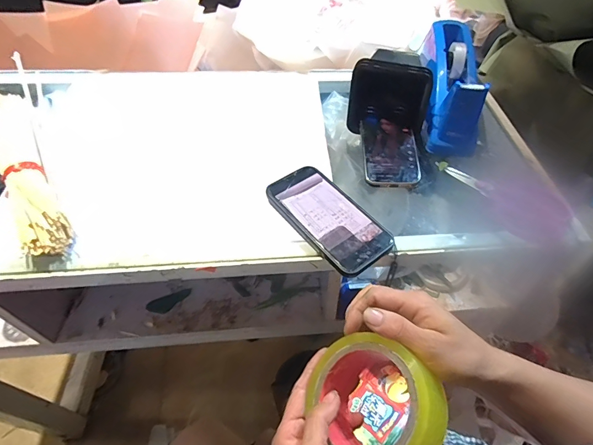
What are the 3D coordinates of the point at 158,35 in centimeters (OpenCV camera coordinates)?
(-30.7, -42.4, 85.6)

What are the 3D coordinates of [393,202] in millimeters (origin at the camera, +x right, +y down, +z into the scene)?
(143, -28, 514)

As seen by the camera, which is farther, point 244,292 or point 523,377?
point 244,292

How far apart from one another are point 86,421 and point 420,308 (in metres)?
1.05

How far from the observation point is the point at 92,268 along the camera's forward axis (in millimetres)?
400

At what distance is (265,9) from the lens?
0.90 m

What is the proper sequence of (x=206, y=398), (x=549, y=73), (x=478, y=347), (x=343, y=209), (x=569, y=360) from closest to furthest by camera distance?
(x=478, y=347)
(x=343, y=209)
(x=549, y=73)
(x=569, y=360)
(x=206, y=398)

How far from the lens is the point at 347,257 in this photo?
0.38 m

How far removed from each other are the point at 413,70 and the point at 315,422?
16.43 inches

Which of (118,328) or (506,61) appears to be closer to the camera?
(118,328)

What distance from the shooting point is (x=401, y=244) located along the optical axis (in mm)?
403

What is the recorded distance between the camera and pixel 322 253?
38.9cm

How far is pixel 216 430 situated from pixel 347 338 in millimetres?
319

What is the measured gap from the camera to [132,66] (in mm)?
858

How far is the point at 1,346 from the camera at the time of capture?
1.716 ft

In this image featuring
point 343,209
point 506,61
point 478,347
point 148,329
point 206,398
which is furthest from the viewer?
point 206,398

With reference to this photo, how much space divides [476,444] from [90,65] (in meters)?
0.99

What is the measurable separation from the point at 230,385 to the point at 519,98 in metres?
1.04

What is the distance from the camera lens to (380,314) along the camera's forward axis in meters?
0.28

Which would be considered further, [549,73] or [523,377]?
[549,73]

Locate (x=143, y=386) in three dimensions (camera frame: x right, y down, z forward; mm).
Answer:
(-405, 442, 1023)

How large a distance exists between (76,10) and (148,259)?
610mm

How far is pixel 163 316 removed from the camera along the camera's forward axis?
54.1cm
